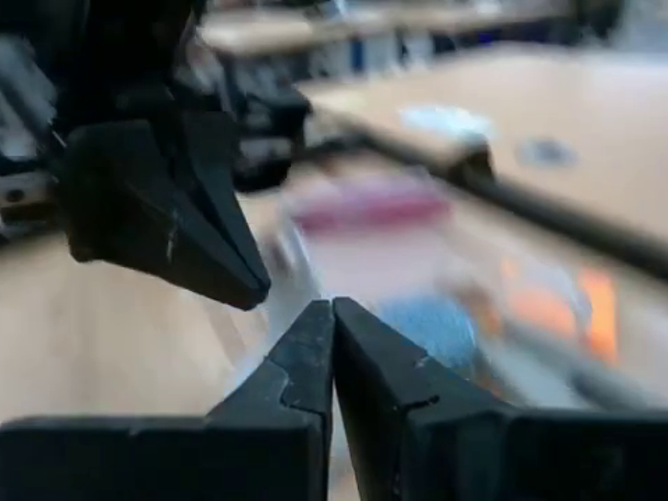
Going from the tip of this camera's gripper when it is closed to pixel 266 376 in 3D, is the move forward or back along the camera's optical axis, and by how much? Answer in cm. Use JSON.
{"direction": "back", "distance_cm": 4.2}

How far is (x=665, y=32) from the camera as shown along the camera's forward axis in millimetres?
2504

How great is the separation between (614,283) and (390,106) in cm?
61.1

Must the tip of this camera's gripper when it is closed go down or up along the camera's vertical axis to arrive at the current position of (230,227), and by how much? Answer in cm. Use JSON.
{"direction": "up", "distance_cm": 2.6}

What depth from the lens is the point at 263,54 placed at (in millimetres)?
1815

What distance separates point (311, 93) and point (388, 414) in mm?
1037

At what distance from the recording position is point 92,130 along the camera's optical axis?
155 mm

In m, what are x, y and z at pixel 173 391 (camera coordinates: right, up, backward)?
(-0.106, -0.093, -0.290)

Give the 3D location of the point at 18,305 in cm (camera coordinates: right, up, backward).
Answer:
(-28.5, -5.0, -38.1)

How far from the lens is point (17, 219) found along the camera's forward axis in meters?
0.153

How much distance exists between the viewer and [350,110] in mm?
879

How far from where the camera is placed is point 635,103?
789mm

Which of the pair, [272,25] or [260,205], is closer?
[260,205]

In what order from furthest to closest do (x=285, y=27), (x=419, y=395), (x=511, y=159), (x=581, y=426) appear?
(x=285, y=27) → (x=511, y=159) → (x=419, y=395) → (x=581, y=426)

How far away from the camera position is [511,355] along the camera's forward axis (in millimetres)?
265

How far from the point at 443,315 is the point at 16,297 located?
377mm

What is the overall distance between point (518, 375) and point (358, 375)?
0.199 meters

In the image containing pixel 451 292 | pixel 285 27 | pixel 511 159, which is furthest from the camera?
pixel 285 27

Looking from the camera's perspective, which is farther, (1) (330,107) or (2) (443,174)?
(1) (330,107)

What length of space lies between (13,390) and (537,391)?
1.093ft

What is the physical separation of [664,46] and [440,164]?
272.1cm

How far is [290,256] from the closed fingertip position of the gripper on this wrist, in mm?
113

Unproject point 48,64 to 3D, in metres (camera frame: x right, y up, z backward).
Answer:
(-0.109, 0.071, -0.162)

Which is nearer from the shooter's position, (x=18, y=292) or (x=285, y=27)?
(x=18, y=292)

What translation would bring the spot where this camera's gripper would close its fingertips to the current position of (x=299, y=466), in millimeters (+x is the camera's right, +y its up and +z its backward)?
(-3, 1, 75)

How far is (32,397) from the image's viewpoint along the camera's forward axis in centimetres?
28.9

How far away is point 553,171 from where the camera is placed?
0.565 m
